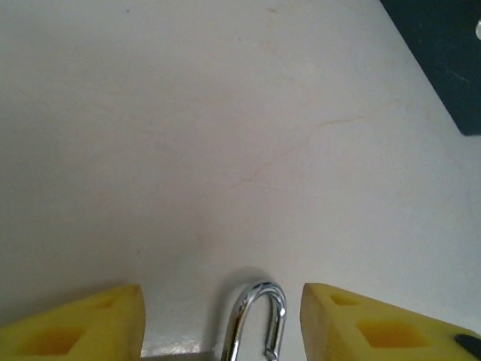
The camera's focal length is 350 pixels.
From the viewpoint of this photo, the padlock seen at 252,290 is 4.7 in away.
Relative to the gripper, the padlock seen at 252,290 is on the right.
